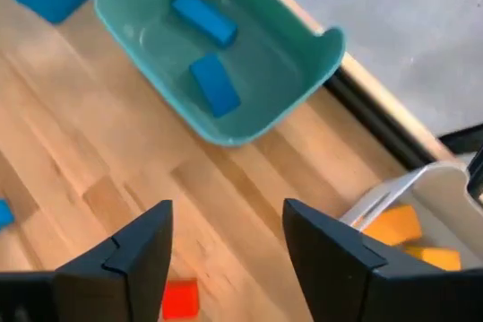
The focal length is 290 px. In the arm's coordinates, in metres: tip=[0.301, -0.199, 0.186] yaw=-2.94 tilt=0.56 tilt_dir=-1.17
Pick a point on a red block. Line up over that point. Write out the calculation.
Red block: at (179, 298)
Going straight down, the gripper lands at: (236, 214)
Error right in the picture ≈ -0.052 m
Error up in the picture ≈ -0.076 m
Picture right, in the arm's axes = (cos(yaw), sin(yaw)) = (cos(-2.94), sin(-2.94)) = (-0.980, -0.200)
Picture up, in the arm's axes = (-sin(yaw), cos(yaw)) = (0.200, -0.980)
Move = error right · picture right + error up · picture up = -0.052 · (-0.980, -0.200) + (-0.076) · (0.200, -0.980) = (0.036, 0.085) m
New position = tip + move = (0.301, -0.199) + (0.036, 0.085) = (0.337, -0.114) m
Length of the move = √(0.036² + 0.085²) = 0.092 m
Lined up already (within 0.02 m)? 0.092 ≥ 0.02, so no
